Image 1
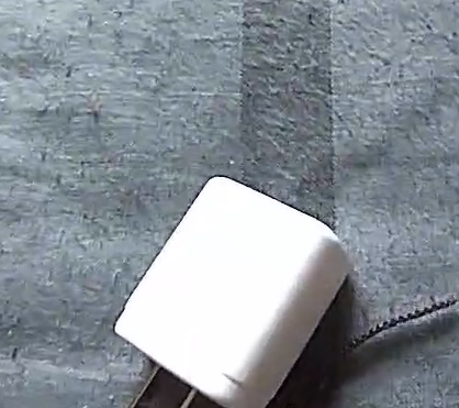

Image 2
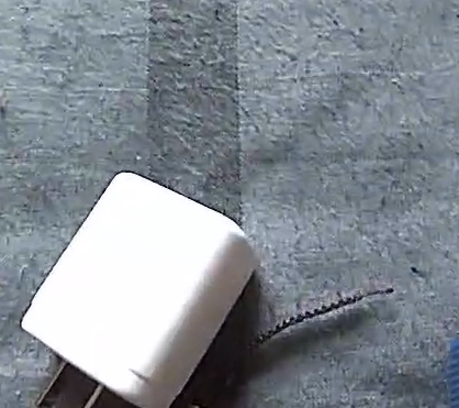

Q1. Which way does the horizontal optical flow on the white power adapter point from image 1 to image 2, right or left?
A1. left

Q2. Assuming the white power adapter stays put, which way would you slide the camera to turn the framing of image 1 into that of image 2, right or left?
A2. right

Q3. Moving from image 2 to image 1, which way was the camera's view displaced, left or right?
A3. left

